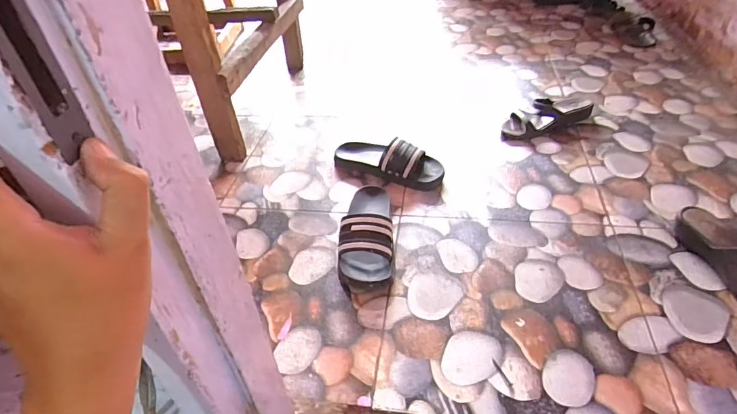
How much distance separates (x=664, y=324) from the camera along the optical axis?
68.3cm

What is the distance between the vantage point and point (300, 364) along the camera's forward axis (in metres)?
0.685

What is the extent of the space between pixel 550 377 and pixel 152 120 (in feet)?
1.994

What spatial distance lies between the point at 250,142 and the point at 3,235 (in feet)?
3.290

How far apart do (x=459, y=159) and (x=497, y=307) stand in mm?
434

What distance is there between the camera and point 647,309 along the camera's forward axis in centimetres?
70.4

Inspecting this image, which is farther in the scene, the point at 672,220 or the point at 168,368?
the point at 672,220

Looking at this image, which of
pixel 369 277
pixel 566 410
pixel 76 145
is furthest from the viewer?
pixel 369 277

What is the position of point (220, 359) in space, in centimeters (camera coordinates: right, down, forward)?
(-12.5, 12.9, 38.6)

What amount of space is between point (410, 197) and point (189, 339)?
2.214 feet

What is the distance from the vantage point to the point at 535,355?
666mm

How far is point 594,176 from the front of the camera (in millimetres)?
958

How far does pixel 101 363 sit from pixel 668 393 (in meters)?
0.678

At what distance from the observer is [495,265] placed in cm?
80.5

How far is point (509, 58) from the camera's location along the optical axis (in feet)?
4.883

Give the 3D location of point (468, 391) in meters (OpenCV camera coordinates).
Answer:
(0.140, 0.257, 0.634)

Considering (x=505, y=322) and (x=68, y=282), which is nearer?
(x=68, y=282)

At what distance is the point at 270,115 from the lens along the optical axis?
1312 mm

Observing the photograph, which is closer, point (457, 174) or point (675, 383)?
point (675, 383)

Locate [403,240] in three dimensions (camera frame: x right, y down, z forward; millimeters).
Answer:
(67, 64, 869)

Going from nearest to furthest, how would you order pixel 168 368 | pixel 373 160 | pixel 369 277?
pixel 168 368
pixel 369 277
pixel 373 160

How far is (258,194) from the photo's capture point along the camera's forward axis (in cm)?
101.7

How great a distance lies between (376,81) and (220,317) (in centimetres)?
122.9
